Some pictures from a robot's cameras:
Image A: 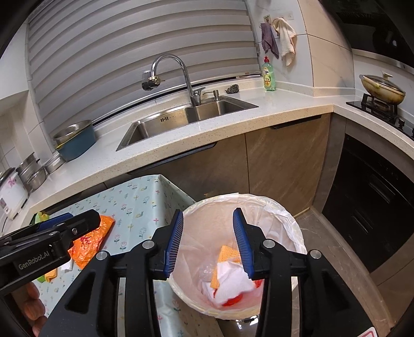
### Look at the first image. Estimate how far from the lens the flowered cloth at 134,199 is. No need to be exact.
The camera is 15 inches from the flowered cloth at 134,199.

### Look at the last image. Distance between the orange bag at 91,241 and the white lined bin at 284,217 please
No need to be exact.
Somewhere around 16 inches.

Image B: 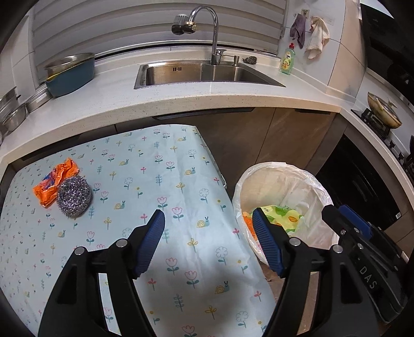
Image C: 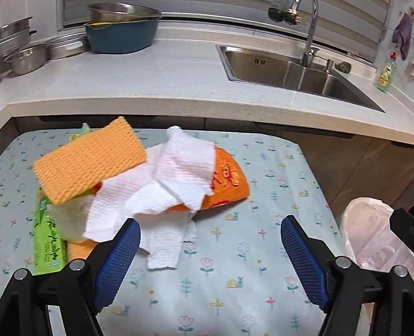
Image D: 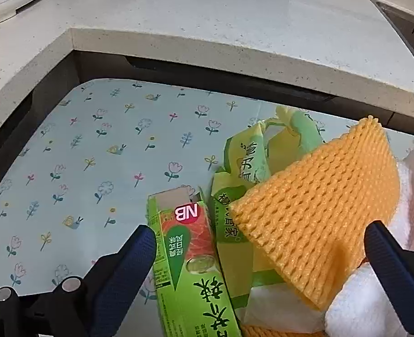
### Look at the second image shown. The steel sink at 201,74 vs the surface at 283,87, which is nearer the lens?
The surface at 283,87 is the nearer one.

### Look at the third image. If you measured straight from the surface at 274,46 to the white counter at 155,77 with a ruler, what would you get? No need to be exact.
Roughly 26 inches.

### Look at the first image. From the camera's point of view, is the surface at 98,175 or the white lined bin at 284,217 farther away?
The surface at 98,175, I'd say.

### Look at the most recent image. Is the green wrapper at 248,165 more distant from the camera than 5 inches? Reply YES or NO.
YES

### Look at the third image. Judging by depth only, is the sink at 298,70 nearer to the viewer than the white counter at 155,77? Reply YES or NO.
NO

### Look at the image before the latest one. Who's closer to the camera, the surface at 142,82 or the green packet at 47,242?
The green packet at 47,242, by the look of it.

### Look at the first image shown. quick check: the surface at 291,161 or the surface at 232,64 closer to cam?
That would be the surface at 291,161.

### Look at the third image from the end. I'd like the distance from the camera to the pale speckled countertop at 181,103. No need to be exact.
Approximately 14 inches.

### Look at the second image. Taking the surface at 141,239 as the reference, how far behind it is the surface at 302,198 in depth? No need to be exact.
I'd say 11 inches.

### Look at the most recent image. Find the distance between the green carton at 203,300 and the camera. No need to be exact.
The camera is 7 inches from the green carton at 203,300.

